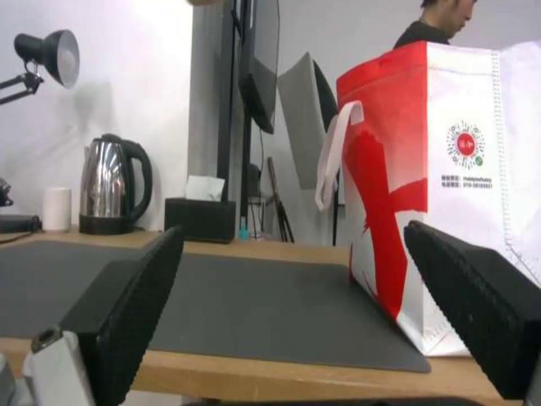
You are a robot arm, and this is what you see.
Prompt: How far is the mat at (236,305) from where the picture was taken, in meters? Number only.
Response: 0.432

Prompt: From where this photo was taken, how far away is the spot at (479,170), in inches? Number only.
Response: 12.9

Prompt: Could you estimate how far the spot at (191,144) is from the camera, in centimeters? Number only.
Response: 98.6

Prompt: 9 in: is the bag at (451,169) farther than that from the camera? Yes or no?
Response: Yes.

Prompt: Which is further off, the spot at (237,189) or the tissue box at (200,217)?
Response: spot at (237,189)

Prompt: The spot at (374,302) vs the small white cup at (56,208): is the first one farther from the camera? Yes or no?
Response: No.

